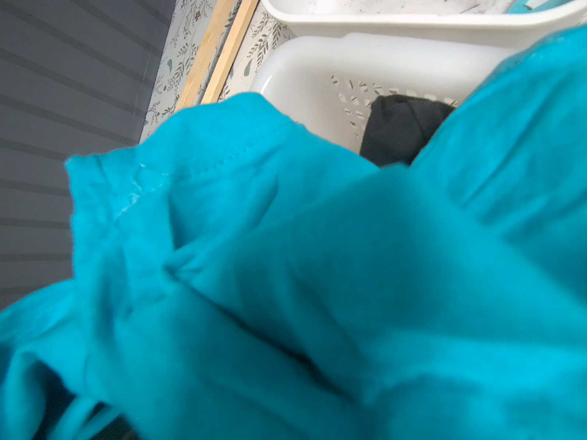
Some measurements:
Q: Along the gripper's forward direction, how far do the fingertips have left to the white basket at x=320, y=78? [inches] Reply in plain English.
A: Measured along the approach axis, the fingertips are short of the white basket at x=320, y=78 by 4.8 inches.
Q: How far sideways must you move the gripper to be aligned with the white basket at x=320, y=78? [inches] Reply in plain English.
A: The side offset from the fingertips to the white basket at x=320, y=78 works out to 0.2 inches left.
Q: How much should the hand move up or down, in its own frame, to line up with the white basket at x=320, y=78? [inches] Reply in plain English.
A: The up/down move of the end effector in its own frame that lines it up with the white basket at x=320, y=78 is 3.6 inches up.
